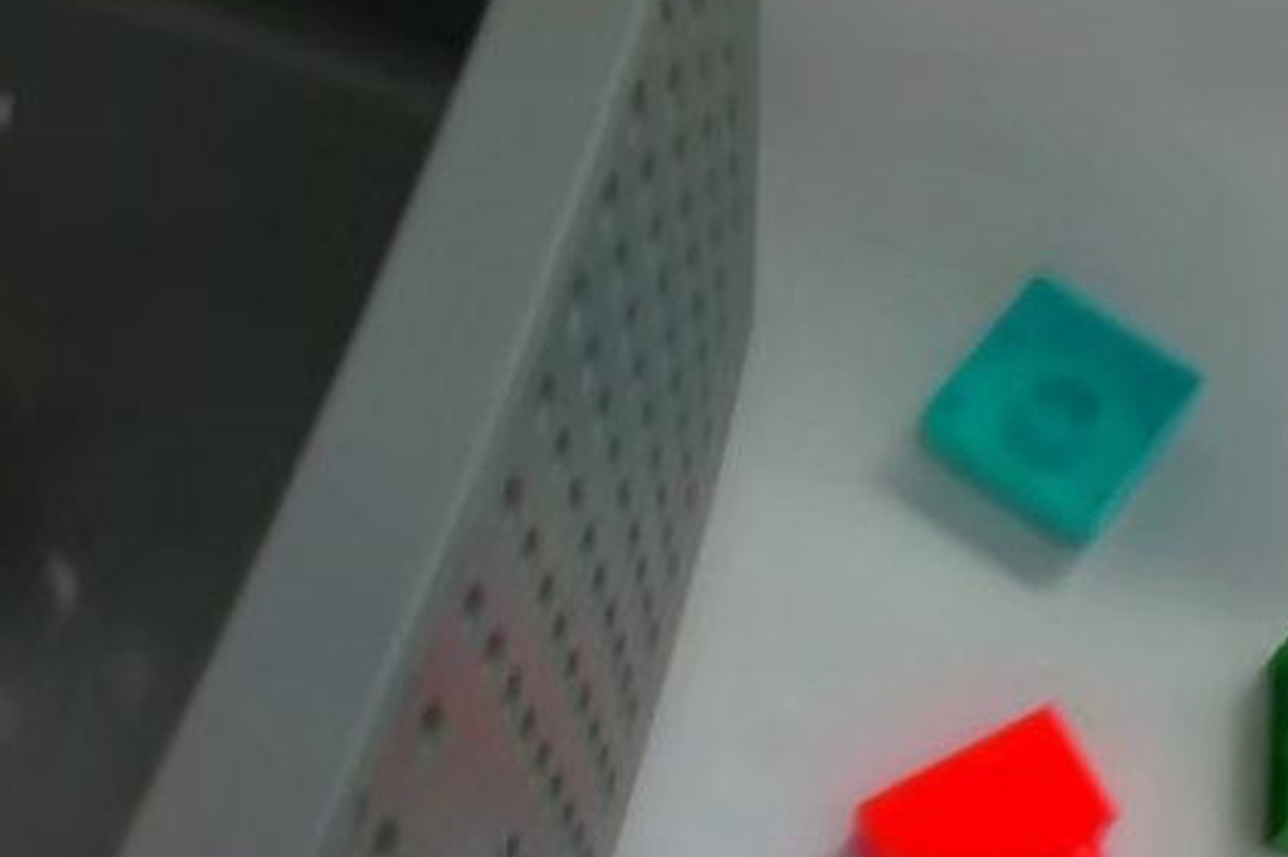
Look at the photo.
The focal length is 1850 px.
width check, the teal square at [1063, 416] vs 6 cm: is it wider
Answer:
No
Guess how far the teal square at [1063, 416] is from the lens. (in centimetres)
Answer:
The teal square at [1063, 416] sits about 28 cm away.
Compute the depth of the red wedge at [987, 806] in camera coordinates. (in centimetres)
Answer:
Its depth is about 26 cm.
